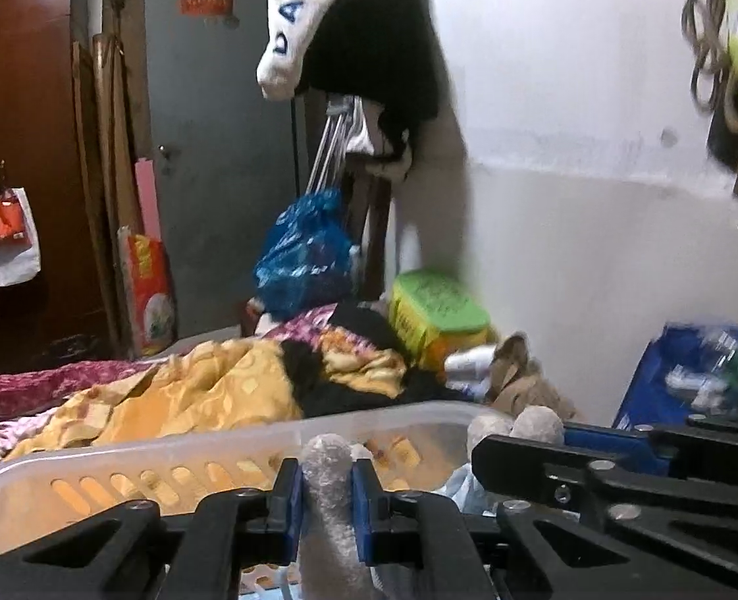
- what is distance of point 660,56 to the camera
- Roughly 60.9 centimetres.
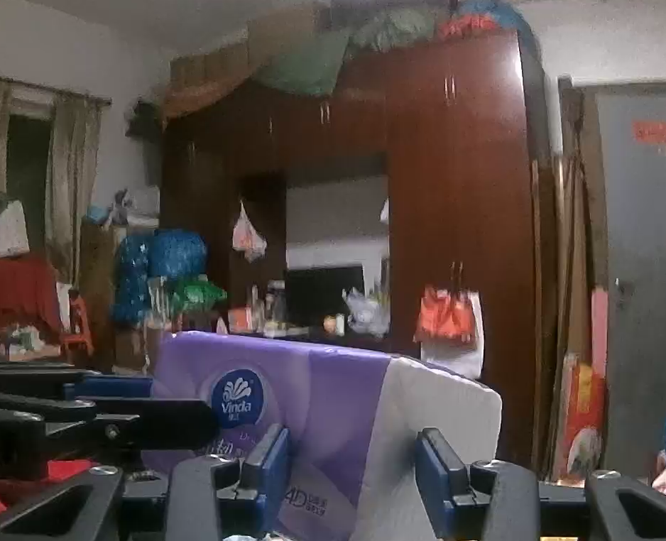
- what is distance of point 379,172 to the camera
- Roughly 316.0 centimetres.
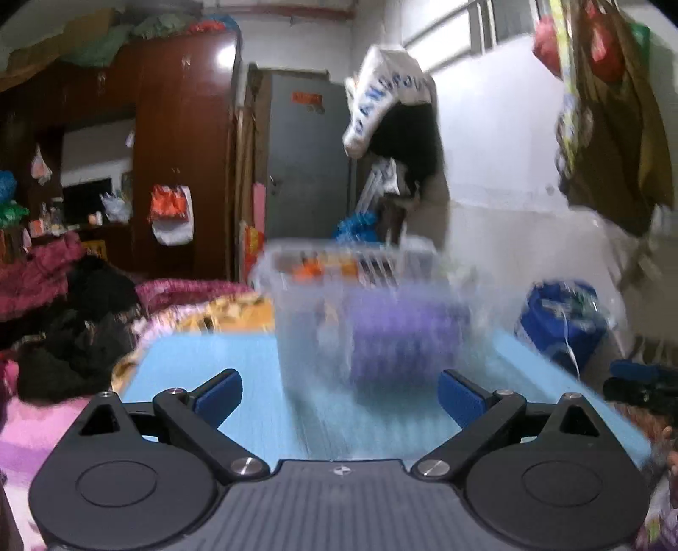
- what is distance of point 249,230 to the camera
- Roughly 251.3 centimetres.
